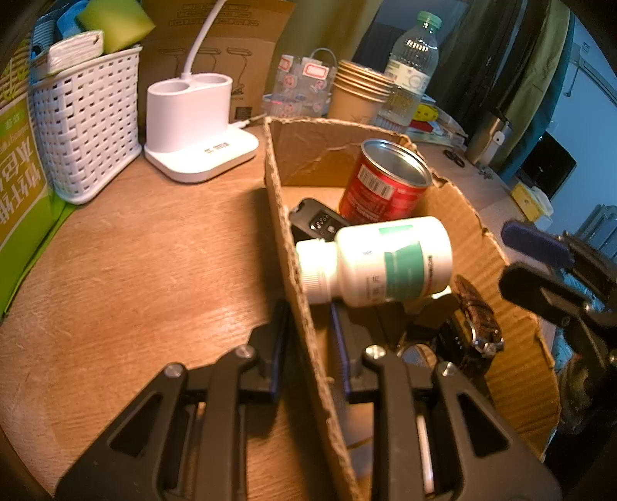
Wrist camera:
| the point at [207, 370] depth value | 2.8 inches |
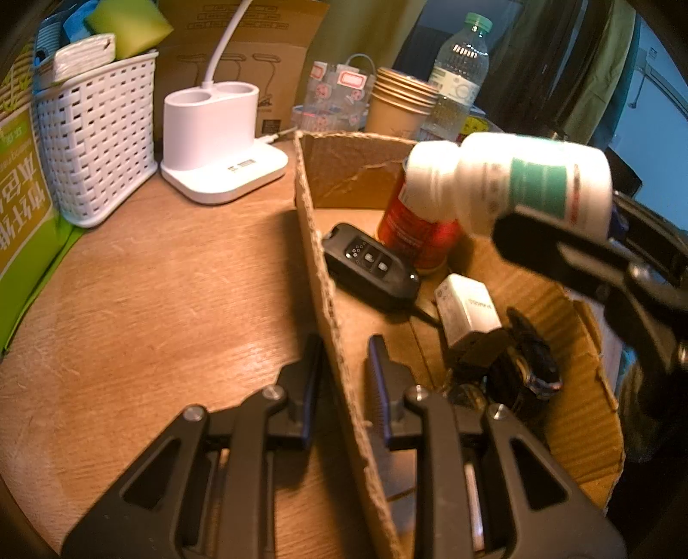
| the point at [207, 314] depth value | 5.0 inches |
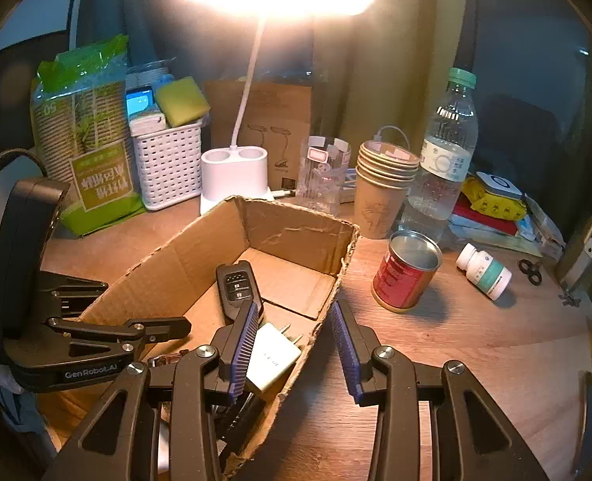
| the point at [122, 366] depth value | 3.7 inches |
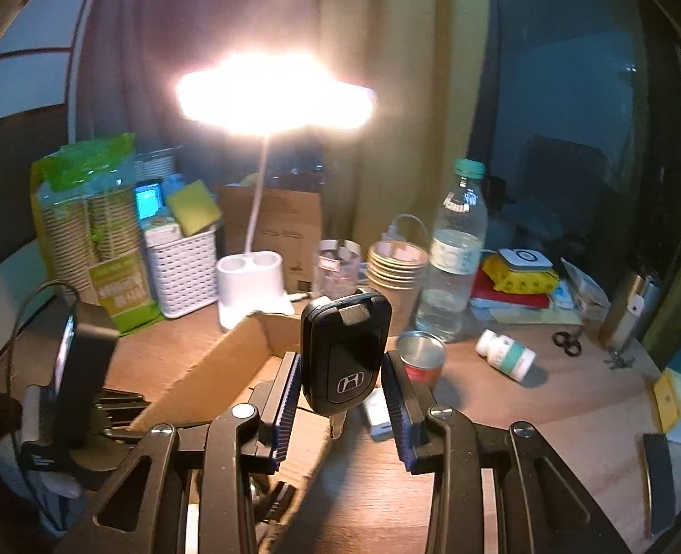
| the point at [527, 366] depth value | 10.6 inches |
